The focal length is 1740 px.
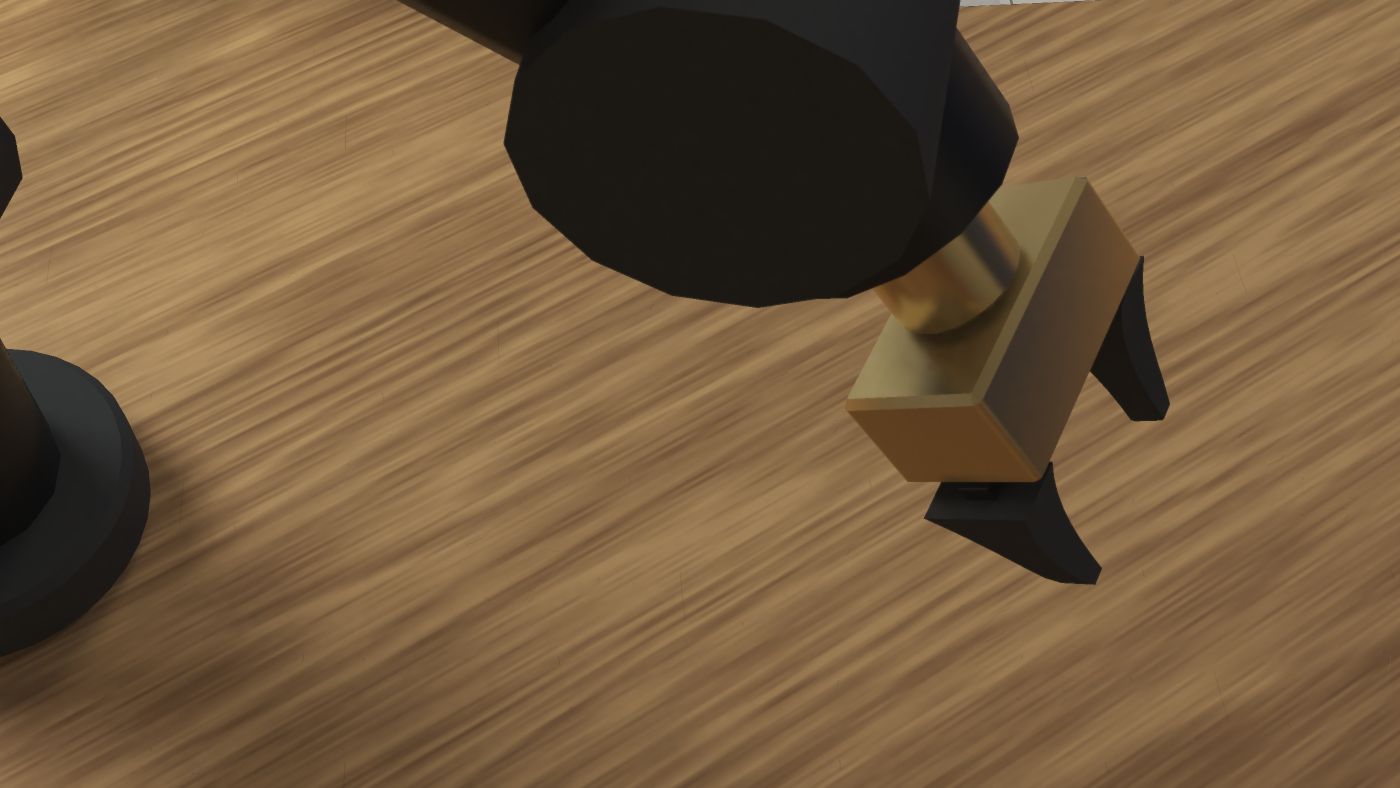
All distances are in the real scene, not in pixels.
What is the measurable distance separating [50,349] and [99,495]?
11.9 cm

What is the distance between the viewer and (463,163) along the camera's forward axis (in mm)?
874

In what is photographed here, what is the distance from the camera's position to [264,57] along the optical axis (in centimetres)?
91.7

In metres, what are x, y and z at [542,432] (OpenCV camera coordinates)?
(-0.071, 0.017, 0.781)

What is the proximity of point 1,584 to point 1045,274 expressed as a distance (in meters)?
0.442

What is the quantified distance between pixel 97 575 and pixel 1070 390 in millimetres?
422

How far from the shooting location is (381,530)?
753 mm

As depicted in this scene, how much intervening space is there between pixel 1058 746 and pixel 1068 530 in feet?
0.612

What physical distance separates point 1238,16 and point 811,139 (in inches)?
23.52

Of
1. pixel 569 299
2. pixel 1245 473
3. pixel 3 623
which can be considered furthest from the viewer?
pixel 569 299

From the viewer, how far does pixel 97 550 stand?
712 mm

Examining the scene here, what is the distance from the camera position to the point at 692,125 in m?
0.420

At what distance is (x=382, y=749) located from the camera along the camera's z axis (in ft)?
2.280

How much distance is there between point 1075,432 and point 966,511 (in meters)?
0.271

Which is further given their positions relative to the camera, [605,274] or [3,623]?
[605,274]

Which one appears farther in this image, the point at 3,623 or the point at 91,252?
the point at 91,252

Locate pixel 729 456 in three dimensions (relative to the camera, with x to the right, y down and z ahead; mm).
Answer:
(13, 28, 774)

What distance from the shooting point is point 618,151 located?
0.432 metres

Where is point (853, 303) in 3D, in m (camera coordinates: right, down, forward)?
(0.073, -0.043, 0.823)

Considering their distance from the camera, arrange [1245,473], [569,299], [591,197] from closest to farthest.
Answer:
[591,197] → [1245,473] → [569,299]

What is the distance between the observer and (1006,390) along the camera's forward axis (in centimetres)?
49.1

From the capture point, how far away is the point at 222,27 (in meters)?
0.930
